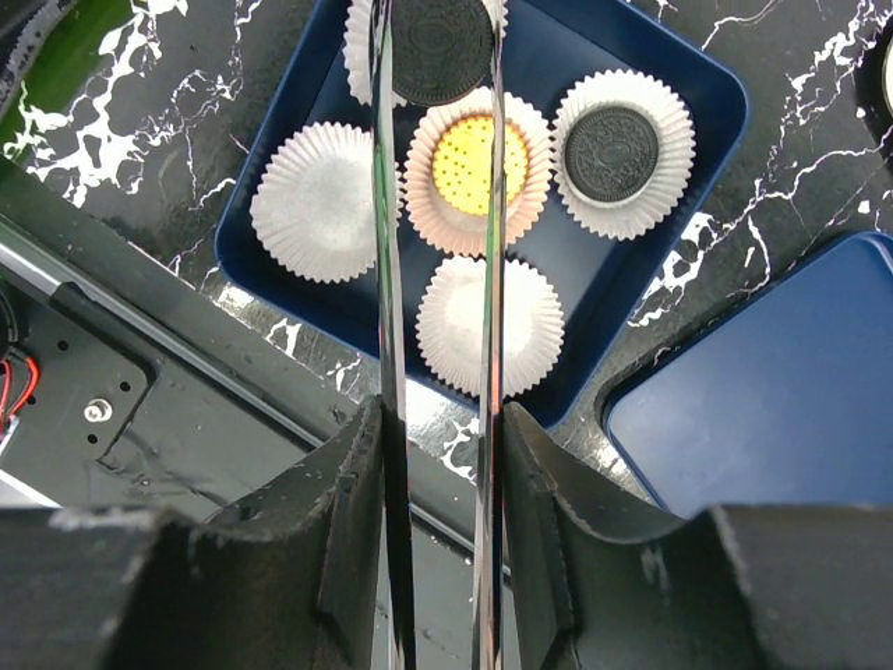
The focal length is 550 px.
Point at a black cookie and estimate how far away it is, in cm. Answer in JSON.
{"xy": [611, 145], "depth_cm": 27.2}
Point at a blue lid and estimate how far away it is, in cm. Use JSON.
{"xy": [773, 411], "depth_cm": 31.9}
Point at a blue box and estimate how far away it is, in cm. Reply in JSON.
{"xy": [560, 41], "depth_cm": 27.2}
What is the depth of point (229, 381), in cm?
33.1
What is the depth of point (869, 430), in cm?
32.1
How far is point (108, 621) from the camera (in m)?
0.03
